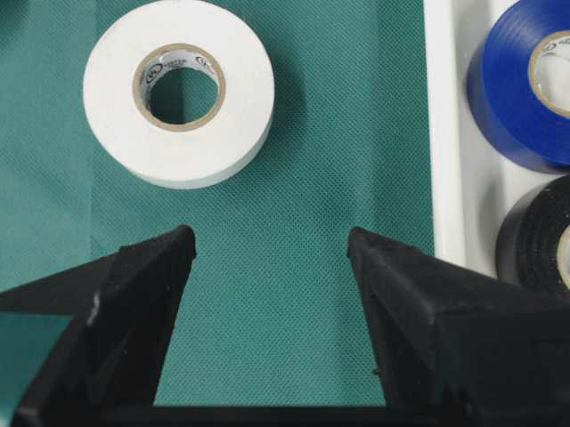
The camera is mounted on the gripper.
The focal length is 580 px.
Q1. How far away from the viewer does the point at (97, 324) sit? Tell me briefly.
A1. The point at (97, 324) has a depth from the camera of 9.3 cm.

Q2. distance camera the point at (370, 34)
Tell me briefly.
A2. The camera sees the point at (370, 34) at a depth of 25.4 cm.

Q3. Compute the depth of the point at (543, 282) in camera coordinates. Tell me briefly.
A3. From where the picture was taken, the point at (543, 282) is about 22.4 cm away.

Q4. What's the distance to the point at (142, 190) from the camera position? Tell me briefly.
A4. In camera coordinates, the point at (142, 190) has a depth of 24.2 cm.

